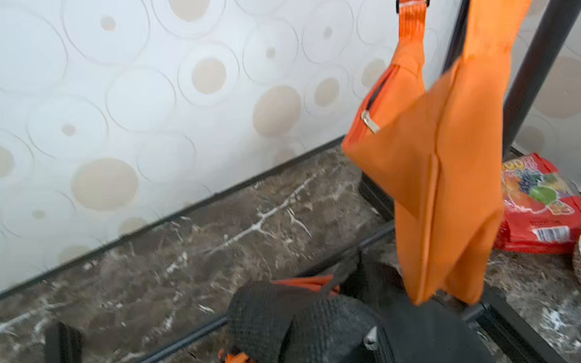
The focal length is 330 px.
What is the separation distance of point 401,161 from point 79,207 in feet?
1.85

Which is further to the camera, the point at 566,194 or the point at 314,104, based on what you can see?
the point at 314,104

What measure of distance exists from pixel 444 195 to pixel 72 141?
1.718ft

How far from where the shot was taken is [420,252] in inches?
8.32

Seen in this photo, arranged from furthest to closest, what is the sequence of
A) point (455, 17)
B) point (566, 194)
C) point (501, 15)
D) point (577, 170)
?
point (455, 17)
point (577, 170)
point (566, 194)
point (501, 15)

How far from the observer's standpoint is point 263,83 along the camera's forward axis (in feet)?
2.00

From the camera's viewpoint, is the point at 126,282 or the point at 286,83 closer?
the point at 126,282

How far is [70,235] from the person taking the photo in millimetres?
580

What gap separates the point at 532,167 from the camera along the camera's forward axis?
58.0 centimetres

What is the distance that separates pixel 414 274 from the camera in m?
0.23

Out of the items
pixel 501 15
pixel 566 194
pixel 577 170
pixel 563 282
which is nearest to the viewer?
pixel 501 15

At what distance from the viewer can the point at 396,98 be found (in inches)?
14.60

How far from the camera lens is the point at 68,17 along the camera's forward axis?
1.340 ft

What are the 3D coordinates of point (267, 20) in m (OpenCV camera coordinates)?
(-0.039, -0.236, 0.542)

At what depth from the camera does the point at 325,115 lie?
728 mm

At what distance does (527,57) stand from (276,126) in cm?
44.0

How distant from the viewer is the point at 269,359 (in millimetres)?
88

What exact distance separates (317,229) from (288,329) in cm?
49.7

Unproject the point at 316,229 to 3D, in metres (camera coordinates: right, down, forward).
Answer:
(0.044, 0.081, 0.587)

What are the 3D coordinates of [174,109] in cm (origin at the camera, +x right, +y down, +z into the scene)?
(-19.3, -10.9, 55.1)

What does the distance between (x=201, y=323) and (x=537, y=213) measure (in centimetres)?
52.3

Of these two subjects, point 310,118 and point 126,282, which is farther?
point 310,118

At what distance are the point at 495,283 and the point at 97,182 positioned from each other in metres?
0.65
